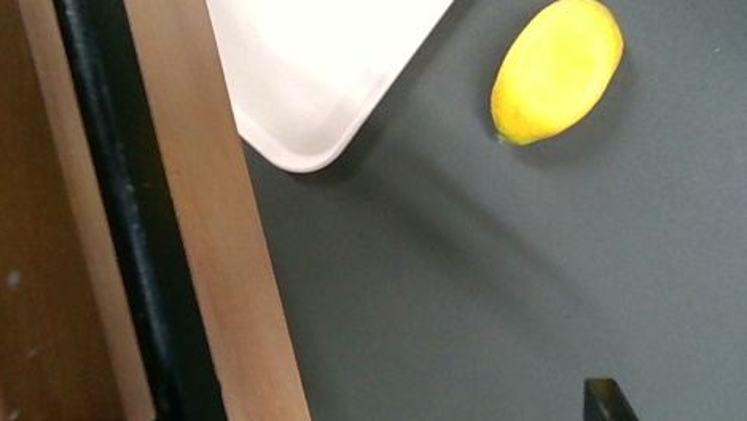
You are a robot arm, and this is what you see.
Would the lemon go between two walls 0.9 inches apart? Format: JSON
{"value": false}
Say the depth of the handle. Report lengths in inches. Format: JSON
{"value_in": 4.2}
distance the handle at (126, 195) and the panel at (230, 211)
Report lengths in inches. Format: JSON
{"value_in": 3.2}
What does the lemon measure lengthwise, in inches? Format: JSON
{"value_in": 3.4}
